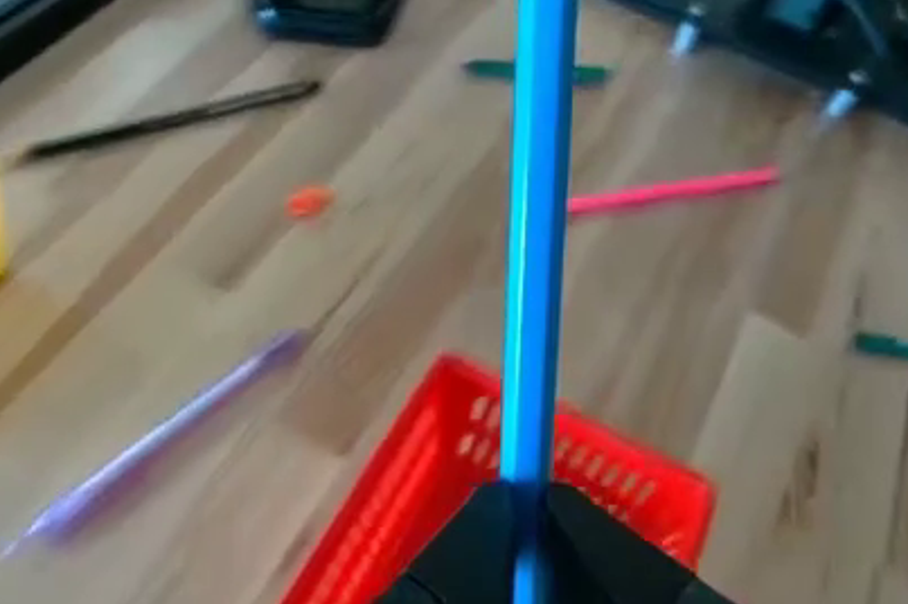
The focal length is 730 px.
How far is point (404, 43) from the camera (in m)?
0.442
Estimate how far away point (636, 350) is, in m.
0.352
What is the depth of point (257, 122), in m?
0.395
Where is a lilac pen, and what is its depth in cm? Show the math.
Pixel: (70, 510)
Endpoints: (37, 537), (305, 336)
Size in the image = sqrt((305 - 37)**2 + (537 - 336)**2) = 335 px
Physical size ~ 13.4 cm
Distance = focal length * physical size / size in the image = 730 * 13.4 / 335 = 29.2 cm
